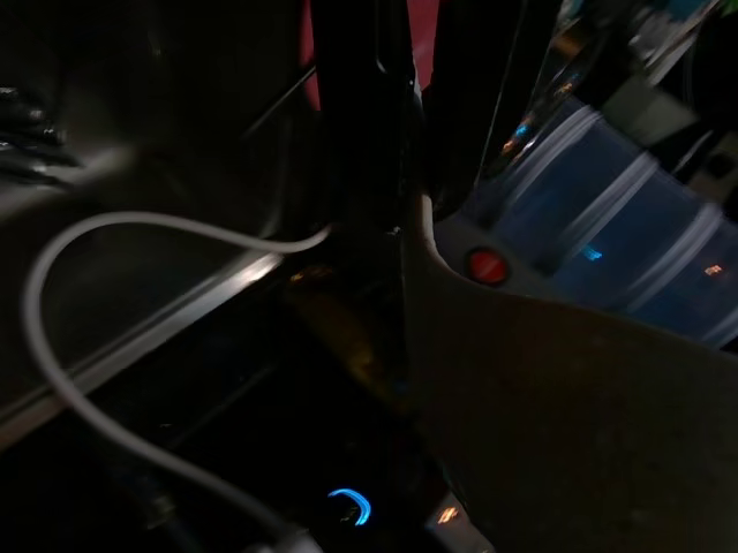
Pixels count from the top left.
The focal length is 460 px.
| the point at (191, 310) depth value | 46.2 centimetres. |
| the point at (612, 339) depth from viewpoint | 5.5 centimetres. |
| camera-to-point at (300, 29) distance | 29.6 centimetres. |
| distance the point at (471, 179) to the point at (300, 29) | 26.7 centimetres. |
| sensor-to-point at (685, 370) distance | 5.2 centimetres. |
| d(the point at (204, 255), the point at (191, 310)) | 6.0 centimetres. |
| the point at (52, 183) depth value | 44.7 centimetres. |
